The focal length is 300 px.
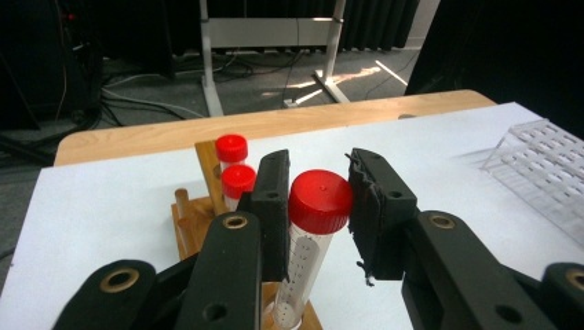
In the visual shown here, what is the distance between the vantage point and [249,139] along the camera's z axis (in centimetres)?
44.7

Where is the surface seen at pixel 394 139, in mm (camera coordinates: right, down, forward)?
(157, -40, 458)

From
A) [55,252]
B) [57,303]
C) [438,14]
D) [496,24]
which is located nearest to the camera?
[57,303]

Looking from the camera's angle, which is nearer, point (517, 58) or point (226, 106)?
point (517, 58)

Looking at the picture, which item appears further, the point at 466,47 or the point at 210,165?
the point at 466,47

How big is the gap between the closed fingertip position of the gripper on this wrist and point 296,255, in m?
0.03

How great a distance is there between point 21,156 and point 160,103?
0.65m

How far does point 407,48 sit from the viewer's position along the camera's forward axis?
8.523ft

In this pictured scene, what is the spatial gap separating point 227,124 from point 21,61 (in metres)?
1.10

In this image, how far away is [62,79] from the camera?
1188 mm

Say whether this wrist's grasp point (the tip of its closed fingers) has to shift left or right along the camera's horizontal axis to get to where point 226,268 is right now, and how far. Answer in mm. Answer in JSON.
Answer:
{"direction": "left", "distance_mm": 21}

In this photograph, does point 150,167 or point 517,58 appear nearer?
point 150,167

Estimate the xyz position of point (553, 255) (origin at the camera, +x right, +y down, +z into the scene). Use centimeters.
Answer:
(28.4, 9.7, 32.2)

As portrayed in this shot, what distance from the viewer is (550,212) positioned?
1.206ft

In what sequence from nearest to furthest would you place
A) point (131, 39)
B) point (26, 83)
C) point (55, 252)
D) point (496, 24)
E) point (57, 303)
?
point (57, 303) → point (55, 252) → point (26, 83) → point (496, 24) → point (131, 39)

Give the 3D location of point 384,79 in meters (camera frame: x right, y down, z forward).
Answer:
(0.647, -0.605, 2.081)

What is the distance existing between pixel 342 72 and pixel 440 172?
180.3 cm

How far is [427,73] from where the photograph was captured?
151.8 centimetres

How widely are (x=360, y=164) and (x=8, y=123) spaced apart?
1568 millimetres

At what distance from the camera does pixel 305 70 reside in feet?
6.69

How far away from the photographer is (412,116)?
55.7 cm

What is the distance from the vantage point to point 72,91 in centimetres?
124.9

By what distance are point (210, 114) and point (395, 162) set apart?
1275 millimetres

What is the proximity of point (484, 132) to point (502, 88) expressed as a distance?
0.95m

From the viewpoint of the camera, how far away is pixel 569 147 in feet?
1.19

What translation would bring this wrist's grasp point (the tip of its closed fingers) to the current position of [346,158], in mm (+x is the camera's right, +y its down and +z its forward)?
(65, -17, 295)

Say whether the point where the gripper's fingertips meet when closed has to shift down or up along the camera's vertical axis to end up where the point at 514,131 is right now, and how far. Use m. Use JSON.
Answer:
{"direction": "up", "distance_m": 0.051}
